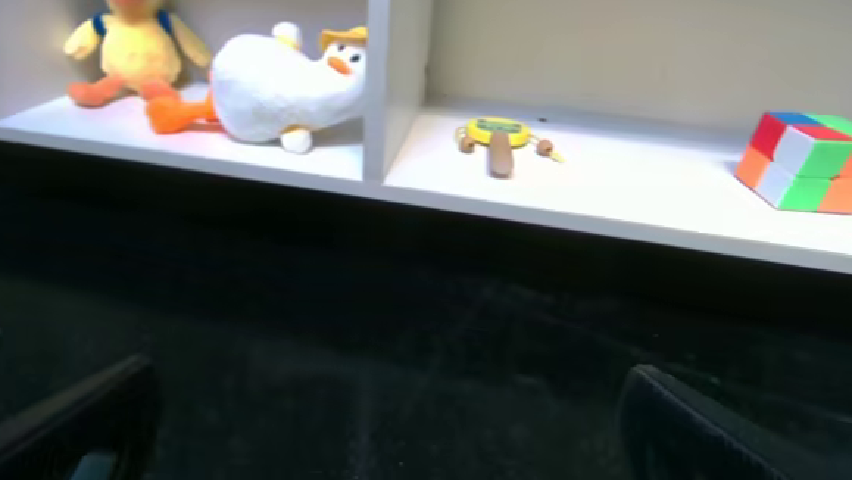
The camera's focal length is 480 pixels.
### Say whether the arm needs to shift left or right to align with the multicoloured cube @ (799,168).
Right

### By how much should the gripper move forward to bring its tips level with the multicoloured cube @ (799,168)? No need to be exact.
0.21 m

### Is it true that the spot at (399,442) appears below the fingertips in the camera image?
Yes

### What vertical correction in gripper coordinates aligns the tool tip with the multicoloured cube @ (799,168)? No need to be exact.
Down 0.04 m

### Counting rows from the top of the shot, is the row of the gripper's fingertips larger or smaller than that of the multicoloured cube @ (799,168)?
Larger

